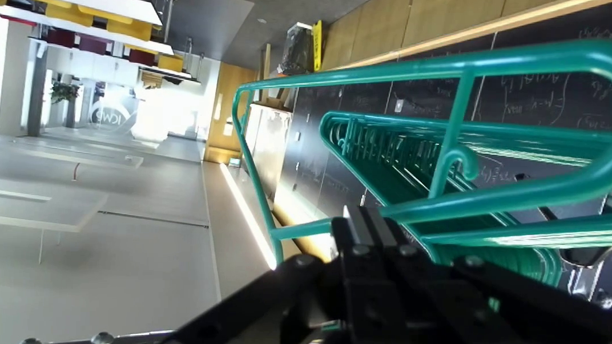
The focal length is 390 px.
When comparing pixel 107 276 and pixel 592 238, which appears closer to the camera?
pixel 592 238

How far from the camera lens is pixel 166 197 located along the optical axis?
17.872ft

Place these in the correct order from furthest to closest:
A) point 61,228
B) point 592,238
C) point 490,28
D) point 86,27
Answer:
point 86,27, point 61,228, point 490,28, point 592,238

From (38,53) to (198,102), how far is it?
2.84m

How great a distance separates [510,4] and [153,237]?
11.768 feet

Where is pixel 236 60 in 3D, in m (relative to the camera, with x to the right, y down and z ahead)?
(-1.434, -2.271, 7.982)

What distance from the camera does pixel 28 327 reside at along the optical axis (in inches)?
87.00

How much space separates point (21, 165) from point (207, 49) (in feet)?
13.06

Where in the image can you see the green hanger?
(496, 205)

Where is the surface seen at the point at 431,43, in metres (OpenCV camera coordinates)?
(0.827, -0.851, 2.660)

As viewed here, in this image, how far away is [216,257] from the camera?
3.85 meters

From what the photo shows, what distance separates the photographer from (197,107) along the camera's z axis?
7.59m

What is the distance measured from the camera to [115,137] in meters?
7.29

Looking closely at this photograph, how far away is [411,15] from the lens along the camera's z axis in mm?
3039

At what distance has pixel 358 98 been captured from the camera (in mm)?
3689

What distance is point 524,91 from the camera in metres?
1.90

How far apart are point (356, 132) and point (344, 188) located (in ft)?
10.56

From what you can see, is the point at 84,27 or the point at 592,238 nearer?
the point at 592,238
